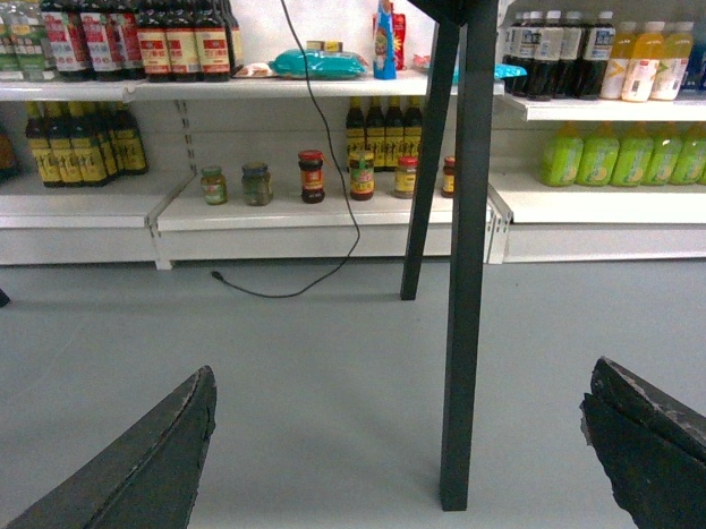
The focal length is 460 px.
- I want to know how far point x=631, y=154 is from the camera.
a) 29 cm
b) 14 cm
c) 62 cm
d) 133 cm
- d)
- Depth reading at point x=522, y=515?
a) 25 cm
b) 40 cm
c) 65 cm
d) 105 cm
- c)
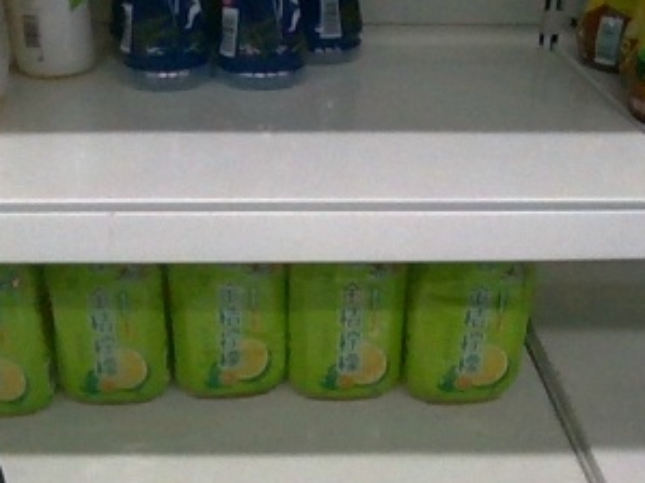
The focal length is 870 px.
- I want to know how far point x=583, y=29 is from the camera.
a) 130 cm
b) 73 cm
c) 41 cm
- b)
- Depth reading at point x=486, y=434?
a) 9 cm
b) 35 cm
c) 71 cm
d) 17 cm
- c)
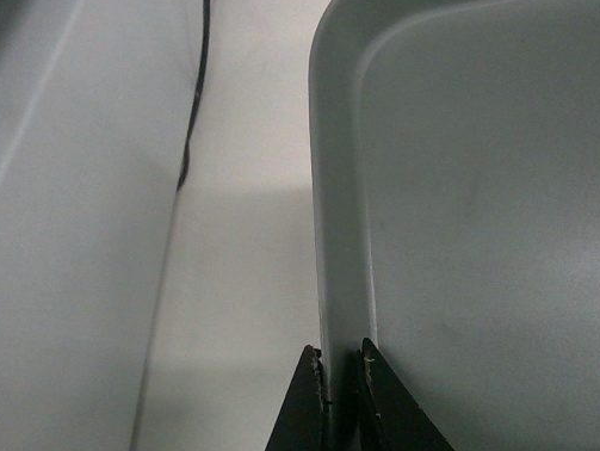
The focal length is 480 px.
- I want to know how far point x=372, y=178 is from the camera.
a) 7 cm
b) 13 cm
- b)
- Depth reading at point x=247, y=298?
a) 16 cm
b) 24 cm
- b)
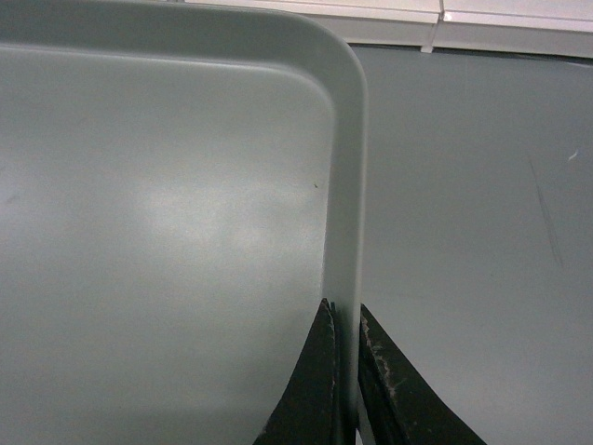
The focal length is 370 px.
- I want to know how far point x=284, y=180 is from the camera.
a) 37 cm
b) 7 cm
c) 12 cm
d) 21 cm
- c)
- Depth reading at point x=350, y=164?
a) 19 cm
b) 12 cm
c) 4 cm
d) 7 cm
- b)
